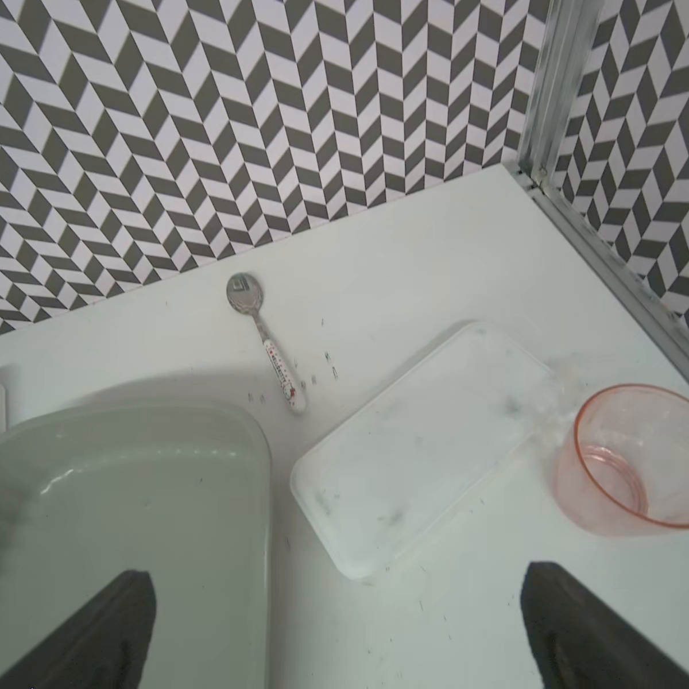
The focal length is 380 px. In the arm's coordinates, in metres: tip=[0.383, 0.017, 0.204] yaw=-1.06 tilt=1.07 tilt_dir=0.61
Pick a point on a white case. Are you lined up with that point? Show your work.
White case: pixel (420, 447)
Going straight down, the gripper lands at: (370, 617)
Gap right in the image ≈ 0.048 m
Gap up in the image ≈ 0.099 m
Image right, in the arm's axes = (cos(yaw), sin(yaw)) = (cos(-1.06), sin(-1.06)) = (0.489, -0.872)
Image up, in the arm's axes = (-sin(yaw), cos(yaw)) = (0.872, 0.489)
Move = gap right * image right + gap up * image up = 0.048 * (0.489, -0.872) + 0.099 * (0.872, 0.489) = (0.110, 0.007) m
Target = tip + move = (0.383, 0.017) + (0.110, 0.007) = (0.493, 0.024) m
Distance to move = sqrt(0.110^2 + 0.007^2) = 0.110 m
Lined up (within 0.02 m)? 0.110 >= 0.02, so no
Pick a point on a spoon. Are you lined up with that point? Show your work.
Spoon: pixel (271, 345)
Going straight down, the gripper lands at: (370, 617)
Gap right in the image ≈ -0.077 m
Gap up in the image ≈ 0.213 m
Image right, in the arm's axes = (cos(yaw), sin(yaw)) = (cos(-1.06), sin(-1.06)) = (0.489, -0.872)
Image up, in the arm's axes = (-sin(yaw), cos(yaw)) = (0.872, 0.489)
Move = gap right * image right + gap up * image up = -0.077 * (0.489, -0.872) + 0.213 * (0.872, 0.489) = (0.148, 0.171) m
Target = tip + move = (0.383, 0.017) + (0.148, 0.171) = (0.531, 0.188) m
Distance to move = sqrt(0.148^2 + 0.171^2) = 0.226 m
Lined up (within 0.02 m)? 0.226 >= 0.02, so no
